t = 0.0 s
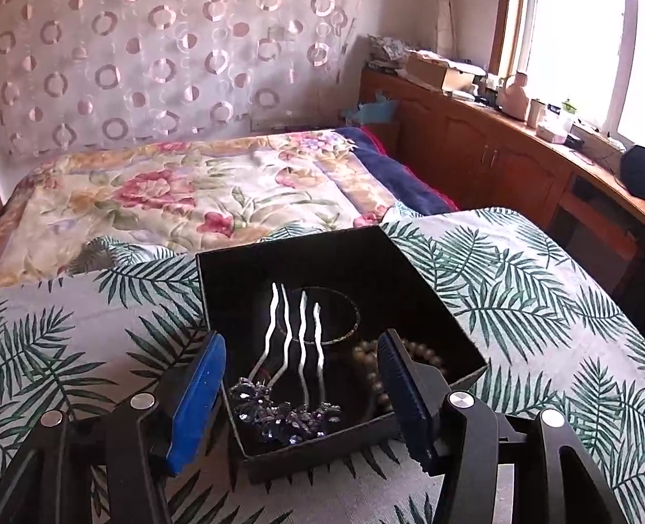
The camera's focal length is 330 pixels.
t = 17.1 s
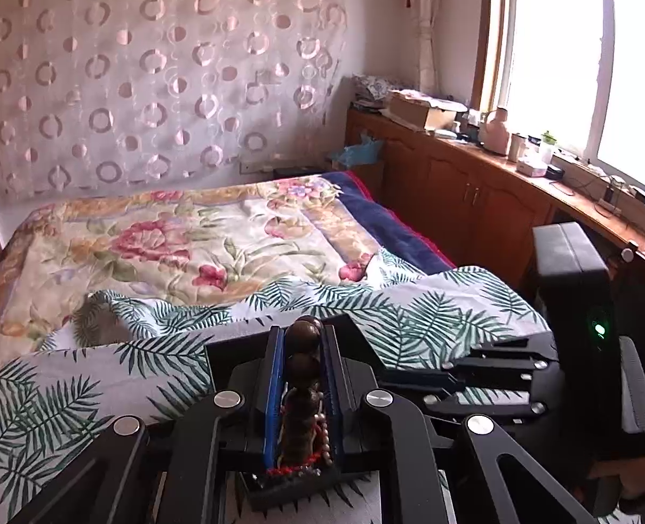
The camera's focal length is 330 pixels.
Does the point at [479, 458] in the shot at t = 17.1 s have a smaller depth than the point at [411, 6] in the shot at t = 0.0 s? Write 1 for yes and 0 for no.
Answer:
1
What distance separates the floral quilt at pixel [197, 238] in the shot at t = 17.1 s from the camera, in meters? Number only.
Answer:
0.991
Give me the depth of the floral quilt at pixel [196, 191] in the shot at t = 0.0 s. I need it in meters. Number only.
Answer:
0.906
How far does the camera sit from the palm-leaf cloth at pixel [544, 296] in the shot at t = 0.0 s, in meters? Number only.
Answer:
0.280
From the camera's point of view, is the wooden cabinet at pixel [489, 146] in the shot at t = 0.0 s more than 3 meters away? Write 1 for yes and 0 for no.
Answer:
0
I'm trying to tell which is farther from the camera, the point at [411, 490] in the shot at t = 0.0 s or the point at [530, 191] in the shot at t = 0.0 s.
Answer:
point at [530, 191] in the shot at t = 0.0 s
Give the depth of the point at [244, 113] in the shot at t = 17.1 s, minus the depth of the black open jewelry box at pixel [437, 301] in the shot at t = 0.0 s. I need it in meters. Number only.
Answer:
1.629
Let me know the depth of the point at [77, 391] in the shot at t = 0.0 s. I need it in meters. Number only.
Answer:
0.158
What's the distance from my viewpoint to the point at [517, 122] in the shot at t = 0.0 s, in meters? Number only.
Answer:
1.238
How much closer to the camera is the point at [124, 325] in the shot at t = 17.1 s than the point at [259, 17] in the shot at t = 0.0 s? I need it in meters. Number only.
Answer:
0.906
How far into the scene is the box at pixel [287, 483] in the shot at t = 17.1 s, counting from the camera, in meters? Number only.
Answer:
0.160
